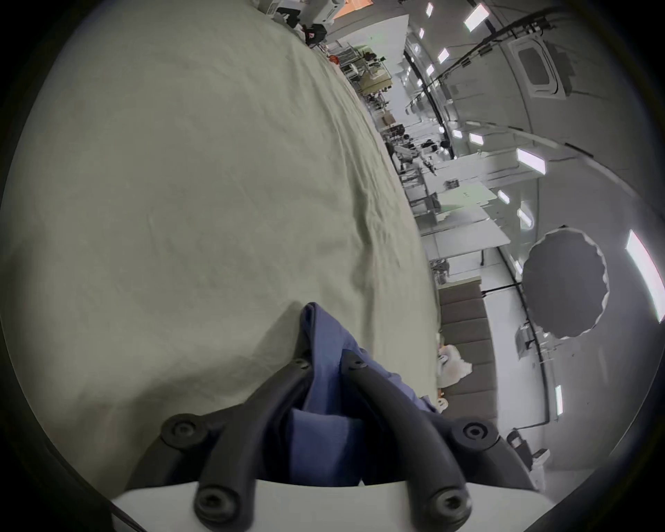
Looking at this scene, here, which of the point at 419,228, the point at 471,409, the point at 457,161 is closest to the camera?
the point at 471,409

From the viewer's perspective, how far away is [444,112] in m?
4.595

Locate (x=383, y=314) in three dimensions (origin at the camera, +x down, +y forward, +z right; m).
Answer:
(0.065, 0.251, 0.067)

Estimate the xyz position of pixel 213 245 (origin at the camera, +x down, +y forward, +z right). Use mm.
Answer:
(-10, 83, -58)

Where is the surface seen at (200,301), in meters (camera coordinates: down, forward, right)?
(0.015, 0.071, -0.057)

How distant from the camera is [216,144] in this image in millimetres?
91

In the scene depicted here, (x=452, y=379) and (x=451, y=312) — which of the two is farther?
(x=451, y=312)

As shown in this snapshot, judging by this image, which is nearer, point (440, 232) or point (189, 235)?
point (189, 235)

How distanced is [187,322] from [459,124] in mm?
8094

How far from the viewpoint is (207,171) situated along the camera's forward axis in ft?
0.277

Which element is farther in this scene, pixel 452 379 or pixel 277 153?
pixel 452 379

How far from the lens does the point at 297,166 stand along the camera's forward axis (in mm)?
159

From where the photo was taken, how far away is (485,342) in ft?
2.917

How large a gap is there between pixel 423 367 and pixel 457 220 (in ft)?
12.652

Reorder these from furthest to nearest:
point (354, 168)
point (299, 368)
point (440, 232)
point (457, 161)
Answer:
1. point (457, 161)
2. point (440, 232)
3. point (354, 168)
4. point (299, 368)

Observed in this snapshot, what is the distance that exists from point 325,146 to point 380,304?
214 millimetres

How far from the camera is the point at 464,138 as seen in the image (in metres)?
4.847

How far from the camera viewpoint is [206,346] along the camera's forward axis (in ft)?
0.224

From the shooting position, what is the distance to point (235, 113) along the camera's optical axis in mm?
104

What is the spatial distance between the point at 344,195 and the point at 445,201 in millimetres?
4264

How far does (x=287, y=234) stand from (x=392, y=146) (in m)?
4.201

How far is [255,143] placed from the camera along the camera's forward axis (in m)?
0.119

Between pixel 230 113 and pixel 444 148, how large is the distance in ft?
15.006
